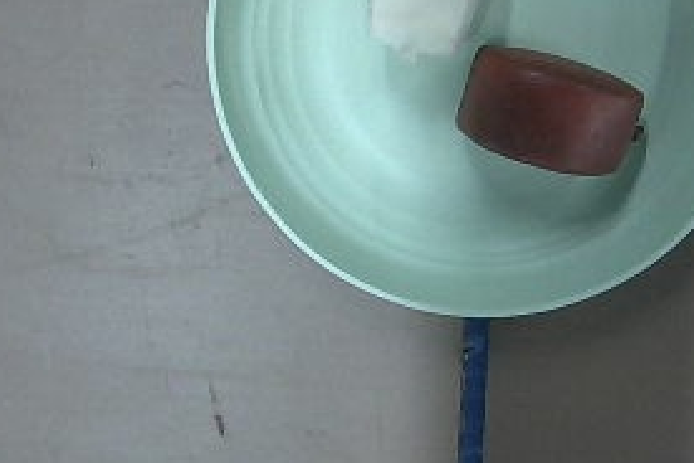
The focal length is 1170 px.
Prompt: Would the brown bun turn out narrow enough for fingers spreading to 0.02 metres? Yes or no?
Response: no

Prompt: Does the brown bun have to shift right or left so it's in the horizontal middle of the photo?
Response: left

